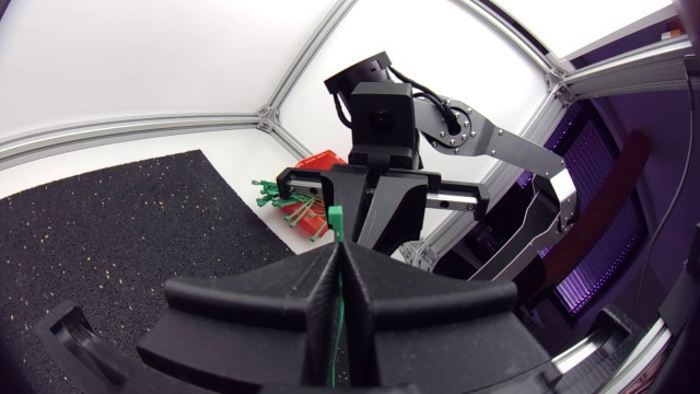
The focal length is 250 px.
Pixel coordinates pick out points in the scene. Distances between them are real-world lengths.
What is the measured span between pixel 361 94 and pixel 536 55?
0.742 metres

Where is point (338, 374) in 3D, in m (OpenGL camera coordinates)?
(-0.002, -0.303, -0.296)

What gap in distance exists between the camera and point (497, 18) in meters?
0.520

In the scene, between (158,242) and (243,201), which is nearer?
(158,242)

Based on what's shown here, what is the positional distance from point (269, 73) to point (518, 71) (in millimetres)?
795

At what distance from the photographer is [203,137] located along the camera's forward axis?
58.6 cm

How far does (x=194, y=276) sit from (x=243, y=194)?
9.89 inches

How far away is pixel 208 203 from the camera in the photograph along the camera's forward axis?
419 millimetres

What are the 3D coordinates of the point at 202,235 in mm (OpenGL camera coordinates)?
(-226, -94, -358)

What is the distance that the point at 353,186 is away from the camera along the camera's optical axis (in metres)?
0.156

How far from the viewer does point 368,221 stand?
0.135 m

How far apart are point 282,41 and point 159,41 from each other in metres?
0.397

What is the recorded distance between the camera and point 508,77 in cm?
58.3

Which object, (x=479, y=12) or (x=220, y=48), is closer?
(x=220, y=48)

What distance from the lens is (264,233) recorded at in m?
0.457

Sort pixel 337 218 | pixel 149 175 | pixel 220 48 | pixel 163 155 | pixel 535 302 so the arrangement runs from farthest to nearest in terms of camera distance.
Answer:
pixel 535 302 → pixel 220 48 → pixel 163 155 → pixel 149 175 → pixel 337 218

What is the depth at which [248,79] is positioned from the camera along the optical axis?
67.2 cm

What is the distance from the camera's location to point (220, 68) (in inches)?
21.46

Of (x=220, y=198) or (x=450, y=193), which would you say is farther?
(x=220, y=198)

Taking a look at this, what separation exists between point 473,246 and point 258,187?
1422 millimetres

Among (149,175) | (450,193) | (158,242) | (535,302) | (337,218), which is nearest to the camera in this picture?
(337,218)

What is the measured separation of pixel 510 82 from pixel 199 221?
86.8cm

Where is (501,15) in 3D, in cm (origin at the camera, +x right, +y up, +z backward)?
(49.7, 50.0, -51.8)
